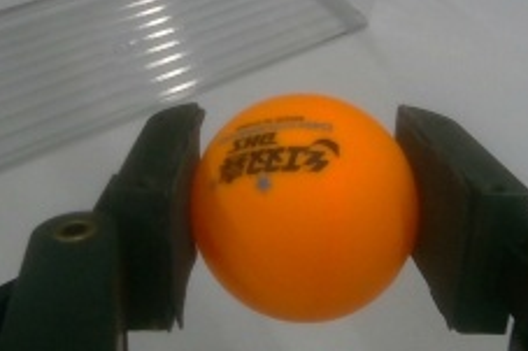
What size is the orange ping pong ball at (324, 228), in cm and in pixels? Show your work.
True size ≈ 3.6 cm
Endpoints: (223, 127), (382, 287)
Size in the image = √((382 - 223)² + (287 - 127)²) = 226 px
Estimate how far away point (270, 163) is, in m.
0.08
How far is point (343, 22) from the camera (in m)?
0.27
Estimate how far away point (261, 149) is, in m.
0.08
